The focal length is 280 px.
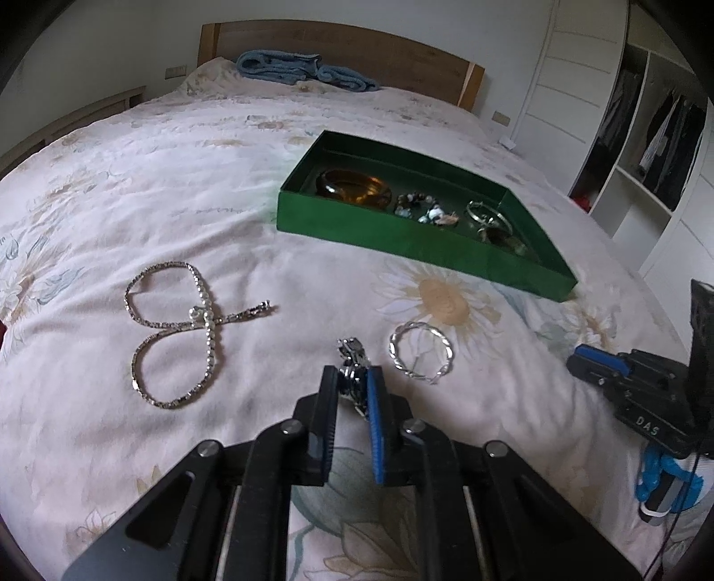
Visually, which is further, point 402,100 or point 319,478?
point 402,100

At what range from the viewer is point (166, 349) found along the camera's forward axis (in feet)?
0.390

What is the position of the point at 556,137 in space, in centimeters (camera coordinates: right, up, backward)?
(139.1, 111.9, -123.6)

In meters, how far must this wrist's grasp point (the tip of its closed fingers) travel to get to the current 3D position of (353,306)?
0.048

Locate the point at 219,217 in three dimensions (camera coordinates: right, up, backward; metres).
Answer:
(-0.110, 0.069, -0.198)

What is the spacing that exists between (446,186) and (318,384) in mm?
343

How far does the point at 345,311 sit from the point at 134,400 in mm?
130

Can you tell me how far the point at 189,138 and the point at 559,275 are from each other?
54.9 cm

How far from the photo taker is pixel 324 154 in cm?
32.9

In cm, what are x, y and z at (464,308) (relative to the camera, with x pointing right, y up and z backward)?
(7.9, -0.5, -18.5)

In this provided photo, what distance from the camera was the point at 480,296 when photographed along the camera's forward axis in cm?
19.9

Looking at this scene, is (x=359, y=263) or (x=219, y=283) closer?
(x=219, y=283)

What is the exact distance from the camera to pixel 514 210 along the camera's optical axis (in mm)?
344

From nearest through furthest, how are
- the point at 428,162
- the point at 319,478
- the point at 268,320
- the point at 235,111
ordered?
the point at 319,478
the point at 268,320
the point at 428,162
the point at 235,111

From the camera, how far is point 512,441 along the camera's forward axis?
120 mm

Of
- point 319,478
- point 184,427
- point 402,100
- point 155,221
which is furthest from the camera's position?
point 402,100

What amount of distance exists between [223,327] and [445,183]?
361 mm

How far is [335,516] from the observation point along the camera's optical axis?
0.090 metres

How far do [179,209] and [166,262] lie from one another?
0.073 m

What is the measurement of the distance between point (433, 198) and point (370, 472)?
0.279m

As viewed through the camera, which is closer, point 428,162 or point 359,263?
point 359,263

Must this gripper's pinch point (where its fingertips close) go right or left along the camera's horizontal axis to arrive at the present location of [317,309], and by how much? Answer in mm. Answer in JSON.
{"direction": "left", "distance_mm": 21}

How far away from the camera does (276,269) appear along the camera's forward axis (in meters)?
0.174

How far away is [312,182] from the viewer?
26.6 centimetres

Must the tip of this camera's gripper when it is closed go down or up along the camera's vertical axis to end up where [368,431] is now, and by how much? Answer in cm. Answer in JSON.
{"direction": "down", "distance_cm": 2.6}

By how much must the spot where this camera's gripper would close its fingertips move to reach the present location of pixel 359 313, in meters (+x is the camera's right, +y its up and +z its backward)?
(0.004, 0.028, -0.033)

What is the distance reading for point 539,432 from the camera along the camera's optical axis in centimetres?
12.5
